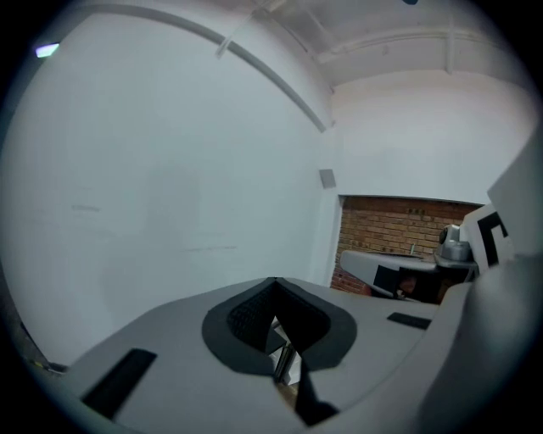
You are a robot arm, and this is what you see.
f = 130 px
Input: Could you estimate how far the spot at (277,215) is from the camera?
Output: 86.8 cm
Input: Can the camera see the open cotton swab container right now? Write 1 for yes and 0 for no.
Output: 0
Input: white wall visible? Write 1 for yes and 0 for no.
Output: 1
